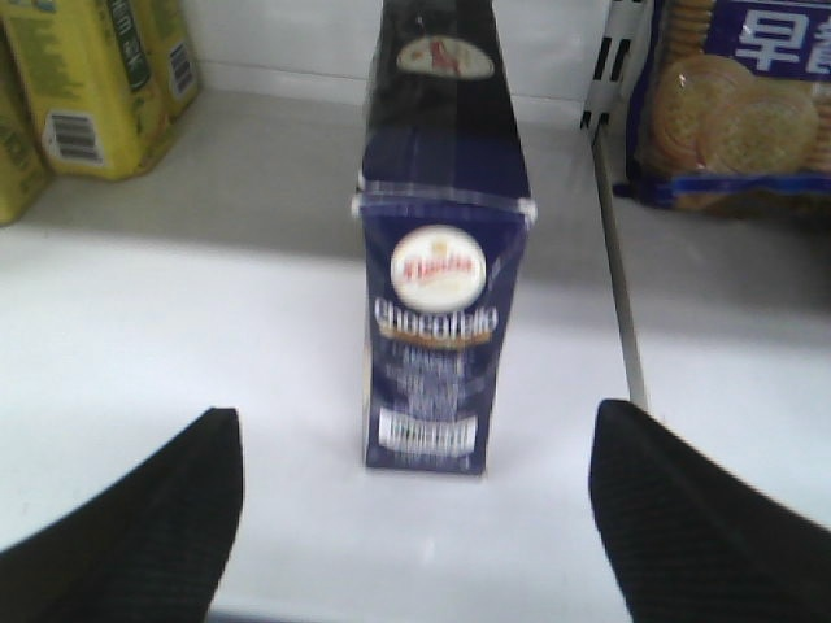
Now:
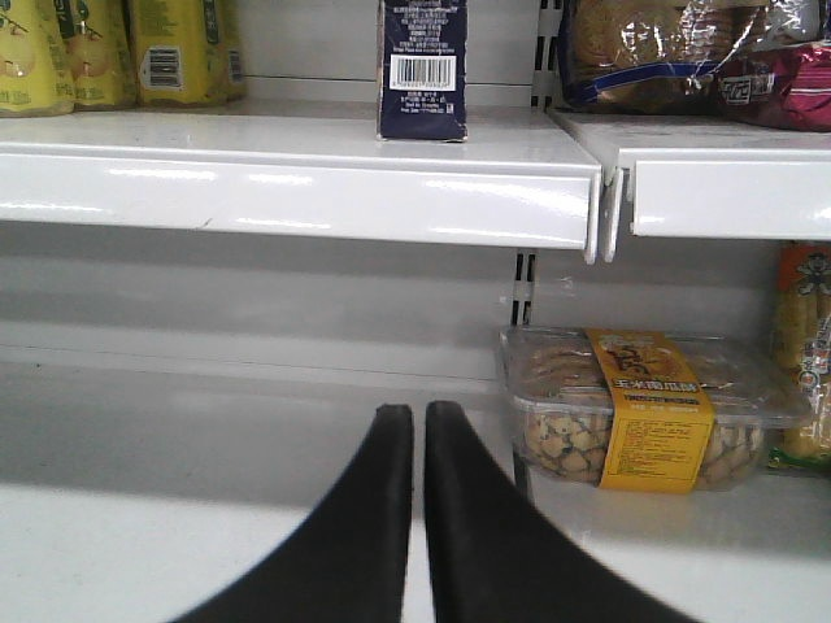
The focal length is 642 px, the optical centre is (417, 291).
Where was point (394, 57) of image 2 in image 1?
[385, 416]
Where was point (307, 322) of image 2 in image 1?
hidden
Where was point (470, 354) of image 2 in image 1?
hidden
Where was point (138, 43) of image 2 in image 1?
[33, 102]
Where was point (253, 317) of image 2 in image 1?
hidden
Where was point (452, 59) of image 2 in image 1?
[471, 420]
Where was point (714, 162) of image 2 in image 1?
out of view
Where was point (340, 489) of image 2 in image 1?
on the gripper
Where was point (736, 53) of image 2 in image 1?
out of view
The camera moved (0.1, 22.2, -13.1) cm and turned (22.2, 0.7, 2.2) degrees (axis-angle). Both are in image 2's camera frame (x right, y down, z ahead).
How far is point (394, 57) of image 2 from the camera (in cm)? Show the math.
Match in image 1: (385, 416)
Lens distortion: small
With the camera's turn undone = (385, 416) rotated by (-22.2, -0.7, -2.2) degrees = (382, 713)
Parallax in y = 713 - 57 = 656 px
Pixels from centre = 713 - 291 = 422 px
Depth = (focal length × move down - pixels from centre × move ahead) / parallax = (642 × 22.2 - 422 × (-13.1)) / 656 = (14252.4 - (-5528.2)) / 656 = 19780.6 / 656 = 30.2 cm
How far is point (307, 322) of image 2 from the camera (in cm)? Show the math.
Match in image 1: hidden, so can't triangulate
Estimated depth ≈ 66.5 cm
